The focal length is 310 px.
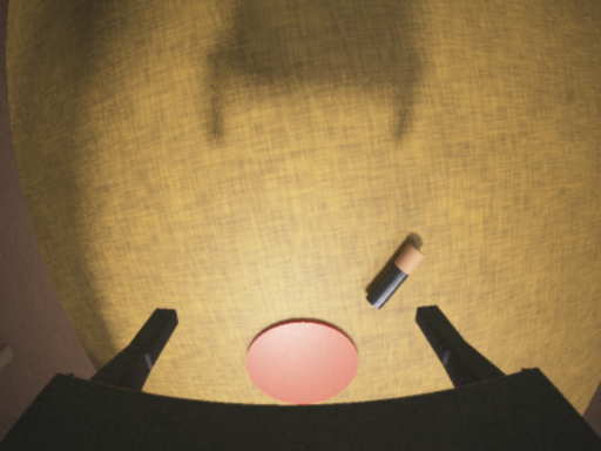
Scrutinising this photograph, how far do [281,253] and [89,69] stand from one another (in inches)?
7.93

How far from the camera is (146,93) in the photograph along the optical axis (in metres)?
0.18

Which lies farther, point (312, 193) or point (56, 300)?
point (56, 300)

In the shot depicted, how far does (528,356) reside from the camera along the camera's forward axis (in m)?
0.24

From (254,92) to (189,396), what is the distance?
269 millimetres

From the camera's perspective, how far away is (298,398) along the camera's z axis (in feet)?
0.80

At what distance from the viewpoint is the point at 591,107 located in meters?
0.17

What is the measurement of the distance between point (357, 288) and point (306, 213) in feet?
0.22

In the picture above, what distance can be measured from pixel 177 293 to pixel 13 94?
0.24 metres

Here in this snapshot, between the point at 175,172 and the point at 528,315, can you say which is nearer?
the point at 175,172

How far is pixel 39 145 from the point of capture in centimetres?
18.4

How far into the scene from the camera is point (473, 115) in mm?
183

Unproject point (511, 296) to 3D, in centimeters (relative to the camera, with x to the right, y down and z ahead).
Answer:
(18.7, 6.3, 22.2)

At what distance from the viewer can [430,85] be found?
178mm

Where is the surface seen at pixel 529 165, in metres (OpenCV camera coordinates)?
(0.181, -0.048, 0.191)

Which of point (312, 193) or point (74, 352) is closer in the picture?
point (312, 193)

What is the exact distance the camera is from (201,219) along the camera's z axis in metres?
0.20
